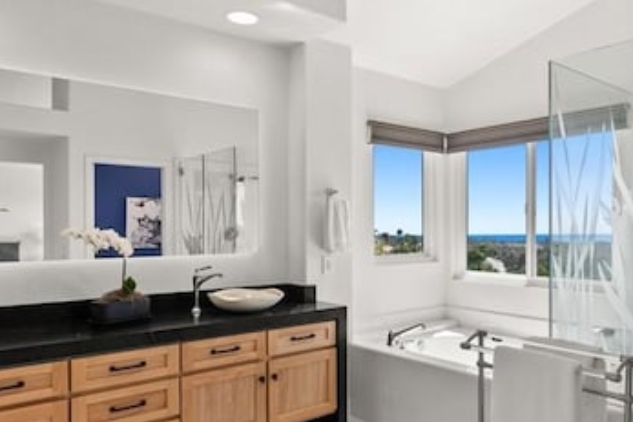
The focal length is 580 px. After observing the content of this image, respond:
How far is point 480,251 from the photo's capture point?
4.88 m

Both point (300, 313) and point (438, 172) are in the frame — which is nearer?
point (300, 313)

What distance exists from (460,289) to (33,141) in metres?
3.32

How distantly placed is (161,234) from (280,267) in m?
0.82

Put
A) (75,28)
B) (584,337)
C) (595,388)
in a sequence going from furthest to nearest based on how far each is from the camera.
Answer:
(75,28) > (584,337) > (595,388)

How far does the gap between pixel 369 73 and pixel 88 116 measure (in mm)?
2119

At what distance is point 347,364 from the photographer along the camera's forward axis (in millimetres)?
3702

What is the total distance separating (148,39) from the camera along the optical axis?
3442 millimetres

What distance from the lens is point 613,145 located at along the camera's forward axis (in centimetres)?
257

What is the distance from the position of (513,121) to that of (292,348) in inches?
99.0

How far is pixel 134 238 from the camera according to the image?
3330 mm

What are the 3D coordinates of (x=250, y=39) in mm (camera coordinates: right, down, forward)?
(-388, -1069, 3792)

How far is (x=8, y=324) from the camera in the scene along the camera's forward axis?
2.94 metres

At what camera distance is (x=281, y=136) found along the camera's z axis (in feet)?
12.9

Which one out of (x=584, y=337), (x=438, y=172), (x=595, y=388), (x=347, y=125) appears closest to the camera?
(x=595, y=388)

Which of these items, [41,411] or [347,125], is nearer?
[41,411]

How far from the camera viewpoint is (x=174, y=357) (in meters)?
2.85

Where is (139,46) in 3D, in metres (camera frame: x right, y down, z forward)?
(-0.94, -0.89, 3.41)

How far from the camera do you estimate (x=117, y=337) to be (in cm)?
271

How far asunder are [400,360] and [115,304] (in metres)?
1.60

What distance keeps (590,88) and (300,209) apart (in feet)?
6.36

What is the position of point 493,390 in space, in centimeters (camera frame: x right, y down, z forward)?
(79, 80, 245)
